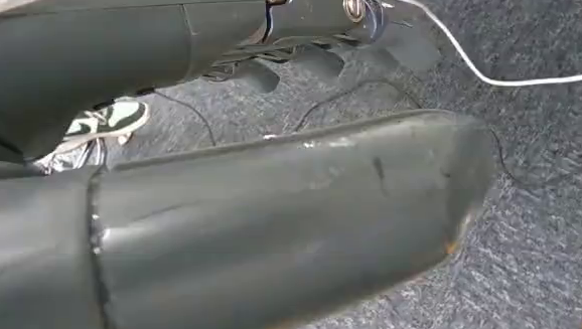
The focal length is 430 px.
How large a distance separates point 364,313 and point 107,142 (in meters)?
0.864

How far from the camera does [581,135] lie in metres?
0.579

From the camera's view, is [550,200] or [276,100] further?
[276,100]

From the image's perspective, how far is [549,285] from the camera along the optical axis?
0.538m

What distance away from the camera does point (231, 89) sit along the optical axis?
1.068m

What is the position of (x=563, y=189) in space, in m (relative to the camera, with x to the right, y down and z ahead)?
(0.380, 0.035, 0.569)

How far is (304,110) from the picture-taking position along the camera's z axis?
90.5cm

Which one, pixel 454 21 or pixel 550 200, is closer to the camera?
pixel 550 200

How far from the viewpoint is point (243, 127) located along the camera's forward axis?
98.9 cm

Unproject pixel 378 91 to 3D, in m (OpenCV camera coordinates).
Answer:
(0.168, -0.141, 0.815)

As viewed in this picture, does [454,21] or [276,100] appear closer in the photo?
[454,21]

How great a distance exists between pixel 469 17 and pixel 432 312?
20.50 inches

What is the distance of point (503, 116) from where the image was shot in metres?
0.656

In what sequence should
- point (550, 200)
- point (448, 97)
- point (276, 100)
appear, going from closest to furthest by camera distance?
point (550, 200), point (448, 97), point (276, 100)

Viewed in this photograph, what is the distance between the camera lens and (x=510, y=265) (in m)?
0.575

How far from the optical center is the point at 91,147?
1210 mm

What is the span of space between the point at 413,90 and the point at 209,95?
0.541 meters

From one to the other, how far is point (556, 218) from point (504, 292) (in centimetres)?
12.3

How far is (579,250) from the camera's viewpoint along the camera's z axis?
1.744 feet

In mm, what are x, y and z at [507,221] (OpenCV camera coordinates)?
(313, 83, 597)

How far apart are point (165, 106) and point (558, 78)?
939 millimetres

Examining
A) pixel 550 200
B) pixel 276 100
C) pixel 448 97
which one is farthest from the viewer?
pixel 276 100

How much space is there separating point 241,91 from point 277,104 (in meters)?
0.133
